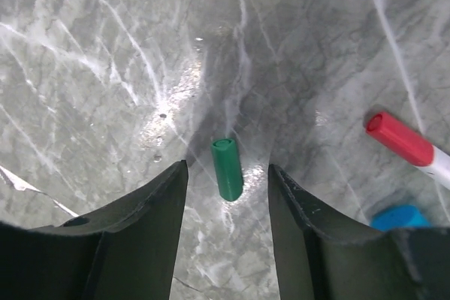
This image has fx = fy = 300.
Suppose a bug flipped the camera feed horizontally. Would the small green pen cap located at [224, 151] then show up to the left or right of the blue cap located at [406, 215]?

right

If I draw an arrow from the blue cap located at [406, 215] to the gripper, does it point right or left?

left

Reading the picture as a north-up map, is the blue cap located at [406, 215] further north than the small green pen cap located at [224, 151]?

no

